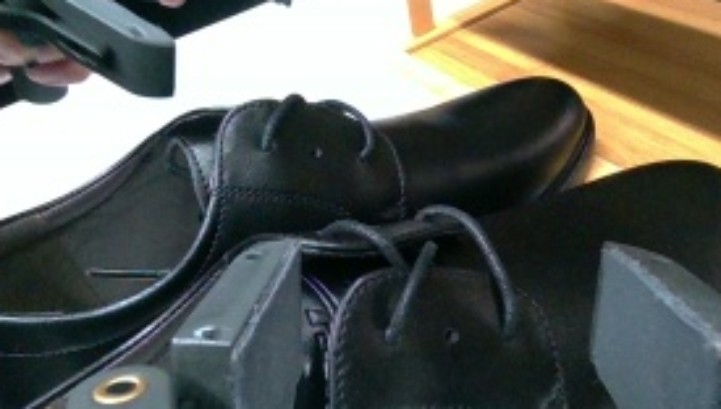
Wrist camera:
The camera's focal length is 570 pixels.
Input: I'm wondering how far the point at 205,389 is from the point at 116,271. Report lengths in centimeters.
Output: 14.2 centimeters
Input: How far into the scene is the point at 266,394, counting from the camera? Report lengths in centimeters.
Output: 7.2 centimeters
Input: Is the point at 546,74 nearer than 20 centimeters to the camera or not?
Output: no
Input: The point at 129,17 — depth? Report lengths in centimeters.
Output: 18.5 centimeters
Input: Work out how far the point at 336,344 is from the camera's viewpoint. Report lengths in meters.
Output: 0.122 meters
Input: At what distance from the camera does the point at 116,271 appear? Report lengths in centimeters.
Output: 19.2 centimeters
